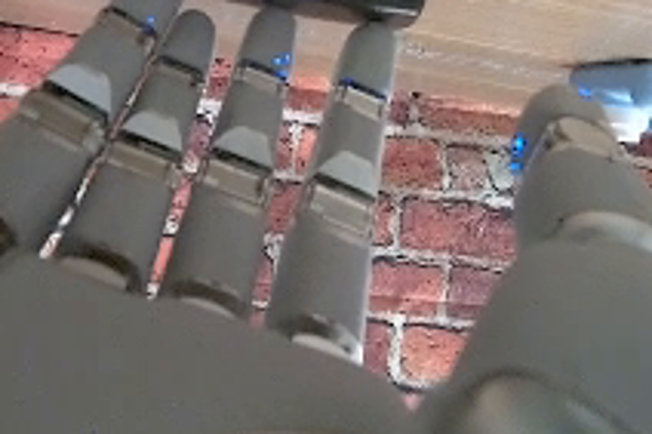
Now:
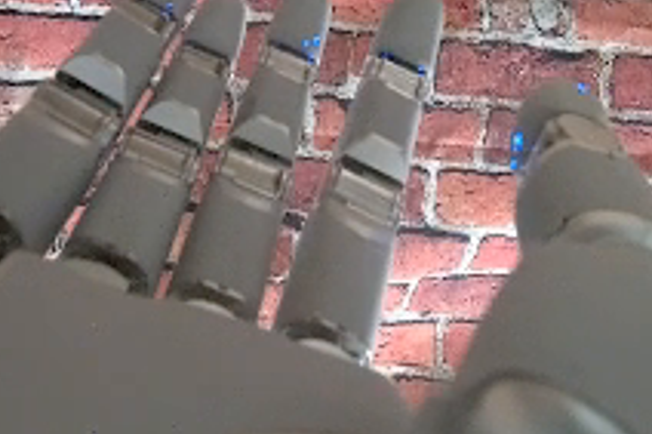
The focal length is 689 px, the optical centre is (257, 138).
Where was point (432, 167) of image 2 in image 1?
[397, 321]
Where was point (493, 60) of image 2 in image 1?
[453, 217]
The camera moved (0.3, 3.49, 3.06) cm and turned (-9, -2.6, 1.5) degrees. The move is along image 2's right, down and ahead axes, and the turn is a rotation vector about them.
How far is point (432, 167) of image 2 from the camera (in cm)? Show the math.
In image 1: (397, 321)
Lens distortion: small, but non-square pixels can throw off triangulation
Depth by eye ≈ 77.8 cm
